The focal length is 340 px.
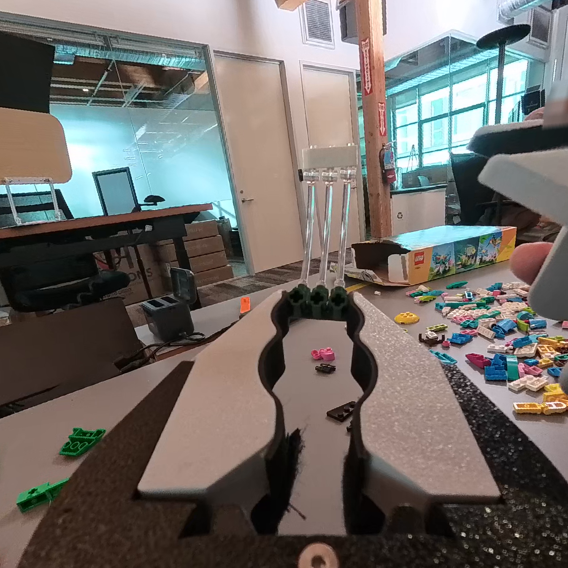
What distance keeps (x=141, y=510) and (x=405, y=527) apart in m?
0.05

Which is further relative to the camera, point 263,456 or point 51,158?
point 51,158

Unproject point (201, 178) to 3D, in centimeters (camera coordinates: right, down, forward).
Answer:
(-89.4, -113.0, 414.8)

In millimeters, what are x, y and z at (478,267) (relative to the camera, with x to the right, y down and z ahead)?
(372, -26, 620)

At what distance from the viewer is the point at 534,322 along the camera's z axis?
1.137ft

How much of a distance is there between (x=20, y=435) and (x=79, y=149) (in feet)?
12.41

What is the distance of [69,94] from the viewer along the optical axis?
3450 mm

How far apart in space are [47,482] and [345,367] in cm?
24.7

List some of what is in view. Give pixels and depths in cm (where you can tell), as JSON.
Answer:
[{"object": "grey table", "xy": [214, 323]}, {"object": "open set box", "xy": [436, 252], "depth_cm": 57.6}, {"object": "white brick", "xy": [329, 156], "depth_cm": 15.4}]

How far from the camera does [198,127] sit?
408.5cm

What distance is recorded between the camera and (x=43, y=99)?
55.06 inches

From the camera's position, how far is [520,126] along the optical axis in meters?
0.09

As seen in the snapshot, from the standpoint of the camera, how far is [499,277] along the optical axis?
0.54m

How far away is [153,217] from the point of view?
5.309 feet

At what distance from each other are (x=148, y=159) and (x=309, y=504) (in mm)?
4097

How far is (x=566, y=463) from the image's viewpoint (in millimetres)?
172
